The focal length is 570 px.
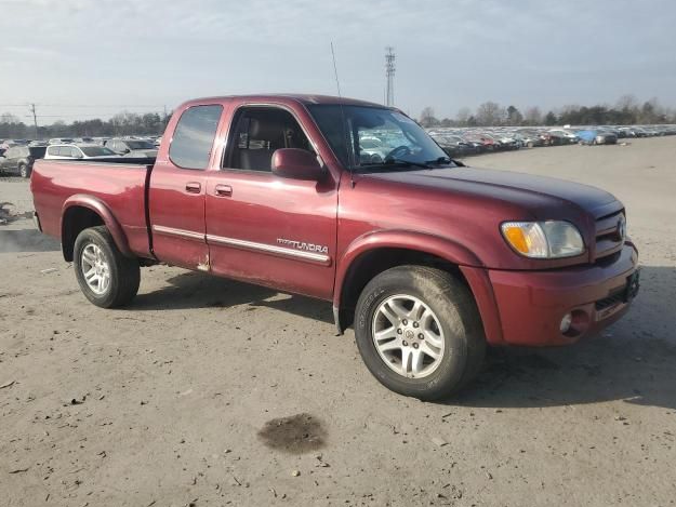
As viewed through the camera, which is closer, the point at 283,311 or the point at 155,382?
the point at 155,382

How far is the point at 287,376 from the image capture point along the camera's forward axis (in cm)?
398

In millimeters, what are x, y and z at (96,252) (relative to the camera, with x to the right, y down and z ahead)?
(-2328, -11, 5513)

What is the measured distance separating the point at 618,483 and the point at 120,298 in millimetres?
4390

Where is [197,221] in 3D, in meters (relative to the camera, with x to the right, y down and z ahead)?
(-1.13, -0.26, 4.61)

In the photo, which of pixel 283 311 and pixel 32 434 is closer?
pixel 32 434

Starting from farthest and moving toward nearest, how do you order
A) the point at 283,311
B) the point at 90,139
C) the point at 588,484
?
the point at 90,139 > the point at 283,311 > the point at 588,484

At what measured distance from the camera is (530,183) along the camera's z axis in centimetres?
383

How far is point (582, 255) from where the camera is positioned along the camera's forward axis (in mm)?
3267

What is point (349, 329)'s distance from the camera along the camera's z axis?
501 centimetres

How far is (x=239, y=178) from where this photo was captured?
4322 millimetres

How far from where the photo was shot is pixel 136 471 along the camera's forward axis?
9.43ft

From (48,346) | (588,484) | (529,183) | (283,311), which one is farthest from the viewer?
(283,311)

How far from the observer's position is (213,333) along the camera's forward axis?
4821mm

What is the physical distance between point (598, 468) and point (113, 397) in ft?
9.45

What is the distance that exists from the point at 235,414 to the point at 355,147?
79.3 inches

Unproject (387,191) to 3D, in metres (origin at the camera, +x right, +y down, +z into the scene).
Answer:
(0.31, -0.38, 3.56)

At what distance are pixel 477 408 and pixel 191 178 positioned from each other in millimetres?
2791

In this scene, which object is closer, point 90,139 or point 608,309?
point 608,309

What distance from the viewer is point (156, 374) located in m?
4.03

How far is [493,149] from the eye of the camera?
53517 millimetres

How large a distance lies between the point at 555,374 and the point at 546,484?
4.47ft

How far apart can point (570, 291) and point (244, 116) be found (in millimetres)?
2757
